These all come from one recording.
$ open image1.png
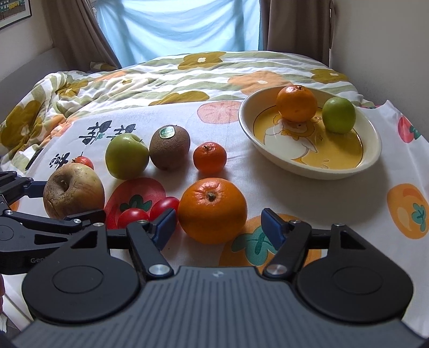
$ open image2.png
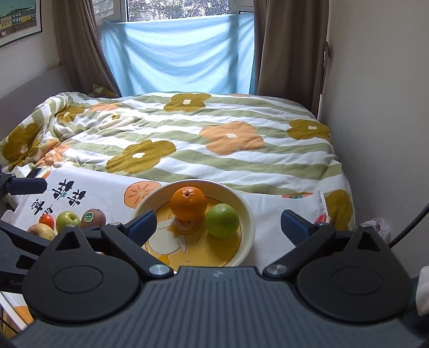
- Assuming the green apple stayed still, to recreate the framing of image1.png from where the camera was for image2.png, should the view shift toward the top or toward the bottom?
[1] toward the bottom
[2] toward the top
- 1
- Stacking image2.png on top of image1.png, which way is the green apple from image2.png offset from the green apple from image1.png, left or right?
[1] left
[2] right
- 2
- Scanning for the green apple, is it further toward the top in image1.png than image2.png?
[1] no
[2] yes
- 2
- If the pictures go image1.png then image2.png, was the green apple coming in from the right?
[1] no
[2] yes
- 1
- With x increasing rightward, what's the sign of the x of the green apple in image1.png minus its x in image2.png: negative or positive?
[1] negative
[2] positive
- 1
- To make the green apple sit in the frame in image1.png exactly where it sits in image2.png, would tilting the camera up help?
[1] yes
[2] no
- 1
